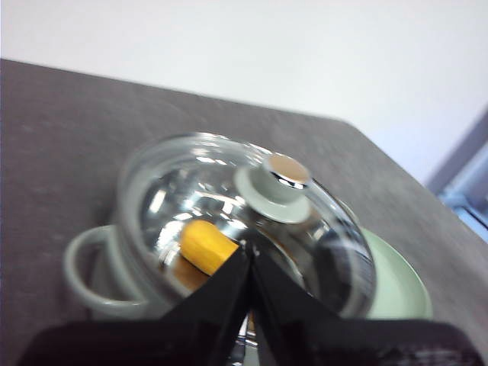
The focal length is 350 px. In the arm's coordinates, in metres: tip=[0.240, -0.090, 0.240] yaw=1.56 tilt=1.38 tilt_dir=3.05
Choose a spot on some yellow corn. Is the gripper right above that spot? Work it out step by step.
Yellow corn: pixel (207, 245)
Where the gripper would land: below the image
Offset right in the image ≈ 0.012 m
Offset up in the image ≈ 0.157 m
Image right, in the arm's axes = (cos(yaw), sin(yaw)) = (cos(1.56), sin(1.56)) = (0.011, 1.000)
Image up, in the arm's axes = (-sin(yaw), cos(yaw)) = (-1.000, 0.011)
Move = offset right × image right + offset up × image up = 0.012 × (0.011, 1.000) + 0.157 × (-1.000, 0.011) = (-0.157, 0.014) m
Target = tip + move = (0.240, -0.090) + (-0.157, 0.014) = (0.083, -0.076) m
Length of the move = √((-0.157)² + 0.014²) = 0.158 m
Lined up (within 0.02 m)? 0.158 ≥ 0.02, so no
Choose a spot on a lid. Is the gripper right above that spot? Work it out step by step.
Lid: pixel (229, 207)
Where the gripper would land: below the image
Offset right in the image ≈ 0.030 m
Offset up in the image ≈ 0.215 m
Image right, in the arm's axes = (cos(yaw), sin(yaw)) = (cos(1.56), sin(1.56)) = (0.011, 1.000)
Image up, in the arm's axes = (-sin(yaw), cos(yaw)) = (-1.000, 0.011)
Move = offset right × image right + offset up × image up = 0.030 × (0.011, 1.000) + 0.215 × (-1.000, 0.011) = (-0.215, 0.032) m
Target = tip + move = (0.240, -0.090) + (-0.215, 0.032) = (0.025, -0.058) m
Length of the move = √((-0.215)² + 0.032²) = 0.217 m
Lined up (within 0.02 m)? 0.217 ≥ 0.02, so no
